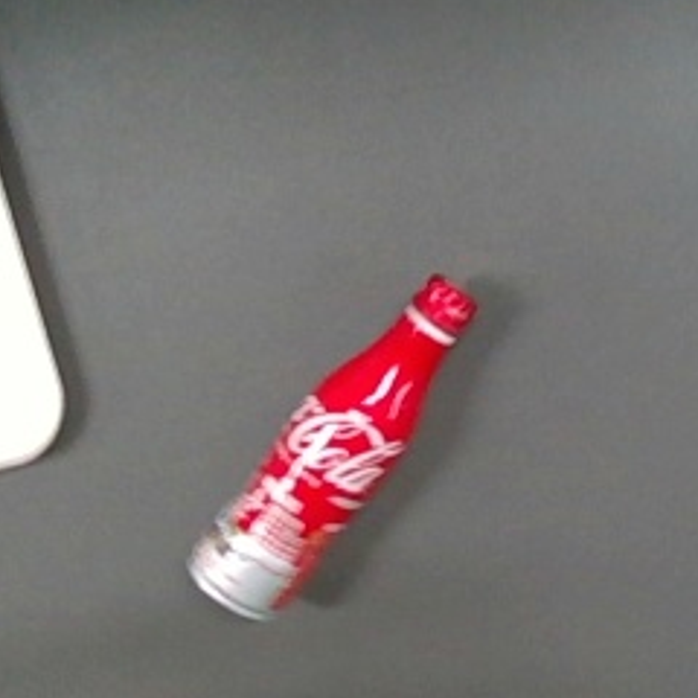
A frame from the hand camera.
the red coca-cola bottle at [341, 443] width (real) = 0.052 m
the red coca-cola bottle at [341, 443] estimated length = 0.188 m
